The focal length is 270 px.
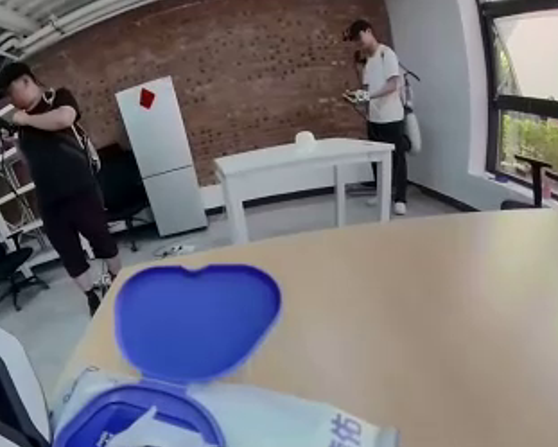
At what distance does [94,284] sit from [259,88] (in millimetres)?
2745

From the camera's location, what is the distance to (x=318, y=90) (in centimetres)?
336.8

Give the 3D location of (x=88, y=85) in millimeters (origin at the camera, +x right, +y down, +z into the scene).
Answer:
(-1971, -1760, 2632)

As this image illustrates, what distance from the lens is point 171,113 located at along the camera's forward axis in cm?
246.6

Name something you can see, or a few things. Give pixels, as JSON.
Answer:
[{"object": "brick wall", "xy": [270, 54]}]

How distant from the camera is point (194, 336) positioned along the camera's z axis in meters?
0.136

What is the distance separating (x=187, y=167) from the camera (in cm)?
265.3

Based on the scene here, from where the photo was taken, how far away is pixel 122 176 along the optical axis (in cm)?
272.9

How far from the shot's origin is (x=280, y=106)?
331.8 centimetres

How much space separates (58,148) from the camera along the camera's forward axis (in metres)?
1.220

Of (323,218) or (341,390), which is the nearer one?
(341,390)

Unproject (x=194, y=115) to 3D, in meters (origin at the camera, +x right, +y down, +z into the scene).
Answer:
(-0.884, -1.272, 3.092)

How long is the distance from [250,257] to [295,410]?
23.1cm

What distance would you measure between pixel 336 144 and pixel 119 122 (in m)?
2.531

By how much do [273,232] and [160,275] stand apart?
2.433m

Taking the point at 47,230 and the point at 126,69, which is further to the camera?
the point at 126,69

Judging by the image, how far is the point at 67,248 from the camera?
138.2 cm
